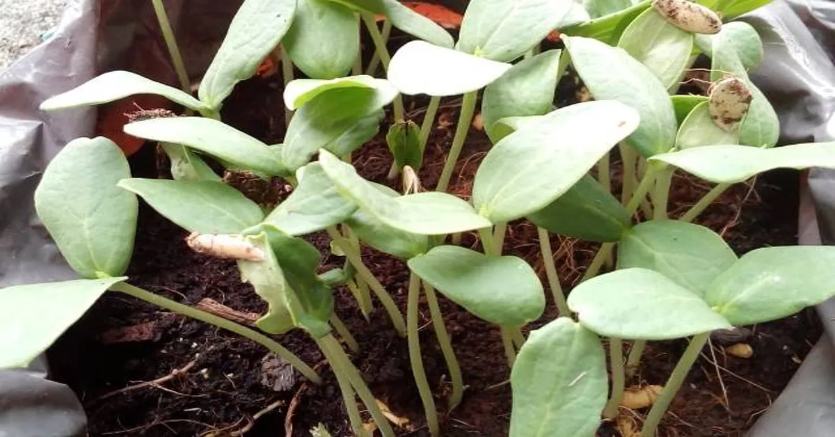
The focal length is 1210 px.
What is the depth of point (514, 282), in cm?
22.3
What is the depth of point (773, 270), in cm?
22.5
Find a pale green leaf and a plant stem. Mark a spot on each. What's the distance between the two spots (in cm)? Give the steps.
Pale green leaf: at (117, 92), depth ~ 25.2 cm
Plant stem: at (220, 324), depth ~ 25.9 cm
Gap in the image plane ~ 5.3 cm
Depth gap = 25.9 - 25.2 = 0.7 cm
Total distance = sqrt(gap in the image plane**2 + depth gap**2) = sqrt(5.3**2 + 0.7**2) = 5.3 cm
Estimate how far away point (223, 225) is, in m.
0.240
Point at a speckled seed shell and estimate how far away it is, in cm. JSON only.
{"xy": [729, 103], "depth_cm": 24.1}
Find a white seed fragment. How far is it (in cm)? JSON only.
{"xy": [225, 246], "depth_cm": 22.3}
